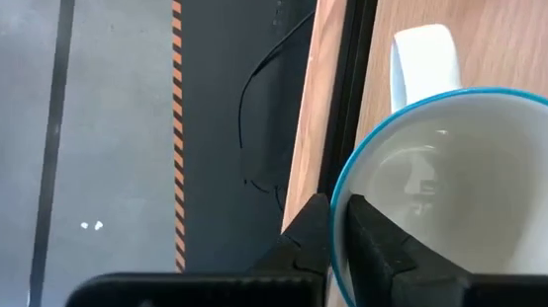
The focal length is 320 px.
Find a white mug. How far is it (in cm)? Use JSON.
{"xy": [483, 167], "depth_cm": 11.6}
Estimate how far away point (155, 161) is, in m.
1.218
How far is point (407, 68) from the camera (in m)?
0.111
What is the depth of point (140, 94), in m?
1.226
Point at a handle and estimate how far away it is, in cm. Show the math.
Position in the image: (423, 57)
Edges: (391, 71), (457, 61)
Apparent size = sqrt((457 - 391)^2 + (71 - 61)^2) = 67 px
Real size ≈ 2.3 cm
Depth = focal length * real size / apparent size = 320 * 2.3 / 67 = 11.0 cm
